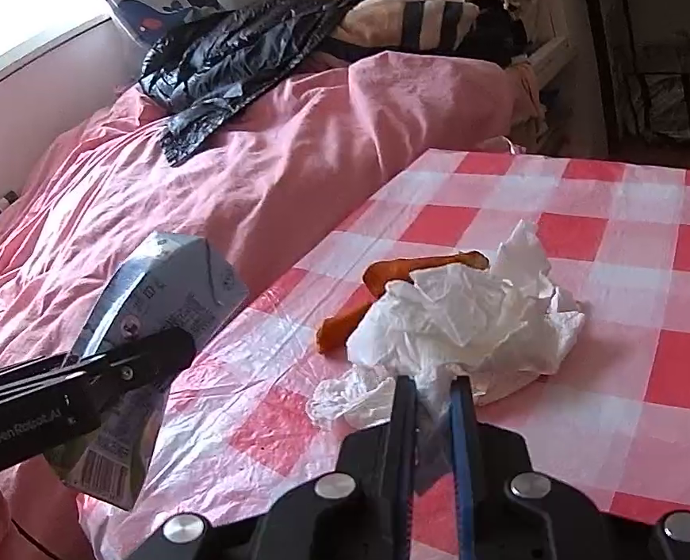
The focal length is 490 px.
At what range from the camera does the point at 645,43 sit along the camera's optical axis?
1203 millimetres

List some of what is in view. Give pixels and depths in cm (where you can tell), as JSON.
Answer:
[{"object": "crumpled tissue", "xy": [473, 321], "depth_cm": 14.1}, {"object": "orange peel", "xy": [383, 273]}, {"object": "carton", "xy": [156, 290], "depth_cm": 19.9}]

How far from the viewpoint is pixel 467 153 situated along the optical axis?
49.4cm

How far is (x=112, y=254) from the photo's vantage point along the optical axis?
1.611 ft

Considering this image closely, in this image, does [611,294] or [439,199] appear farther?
[439,199]

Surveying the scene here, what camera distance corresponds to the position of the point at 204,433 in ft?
1.038

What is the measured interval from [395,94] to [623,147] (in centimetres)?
93.4

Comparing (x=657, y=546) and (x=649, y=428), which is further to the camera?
(x=649, y=428)

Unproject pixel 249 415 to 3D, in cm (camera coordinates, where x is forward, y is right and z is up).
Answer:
(31.5, -6.6, -9.0)

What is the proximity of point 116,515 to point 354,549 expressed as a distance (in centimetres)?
27.8

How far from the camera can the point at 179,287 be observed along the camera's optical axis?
8.10 inches

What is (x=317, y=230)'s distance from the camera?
0.476 metres

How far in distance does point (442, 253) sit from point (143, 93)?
1.169 metres

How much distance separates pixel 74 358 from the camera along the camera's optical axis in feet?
0.638

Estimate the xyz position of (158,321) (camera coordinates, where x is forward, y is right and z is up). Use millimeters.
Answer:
(199, -81, -17)

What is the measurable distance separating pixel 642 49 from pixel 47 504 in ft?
5.516

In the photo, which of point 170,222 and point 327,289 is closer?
point 327,289

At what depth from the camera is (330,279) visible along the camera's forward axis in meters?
0.407
